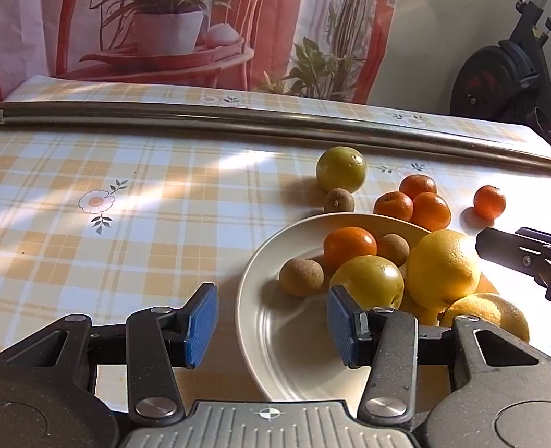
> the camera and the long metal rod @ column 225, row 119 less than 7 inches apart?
No.
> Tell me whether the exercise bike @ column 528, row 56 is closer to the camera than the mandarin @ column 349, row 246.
No.
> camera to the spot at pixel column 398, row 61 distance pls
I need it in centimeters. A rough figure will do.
It's roughly 141 centimeters from the lens.
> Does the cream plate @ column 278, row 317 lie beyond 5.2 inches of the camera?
Yes.
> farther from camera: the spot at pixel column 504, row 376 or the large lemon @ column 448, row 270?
The large lemon @ column 448, row 270 is deeper.
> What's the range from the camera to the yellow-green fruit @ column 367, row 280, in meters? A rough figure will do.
0.22 meters.
